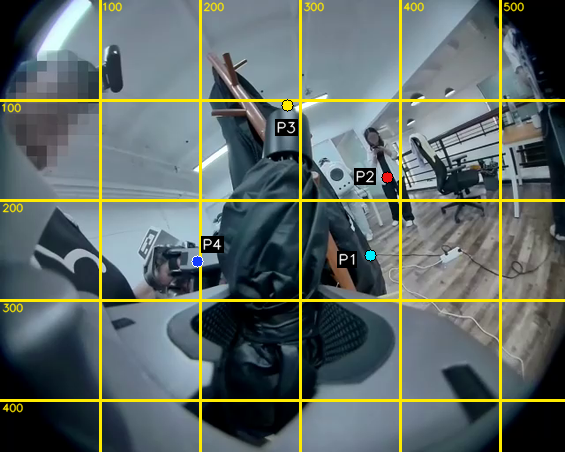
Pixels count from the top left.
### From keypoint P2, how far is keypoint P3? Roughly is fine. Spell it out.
Two hundred seventy-seven centimetres.

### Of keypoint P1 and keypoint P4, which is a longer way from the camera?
Keypoint P1.

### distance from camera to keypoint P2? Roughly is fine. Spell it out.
One hundred sixty-six centimetres.

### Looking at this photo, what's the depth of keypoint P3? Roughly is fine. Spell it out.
Two hundred sixty-one centimetres.

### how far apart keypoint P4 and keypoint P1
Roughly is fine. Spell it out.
Thirty-nine centimetres.

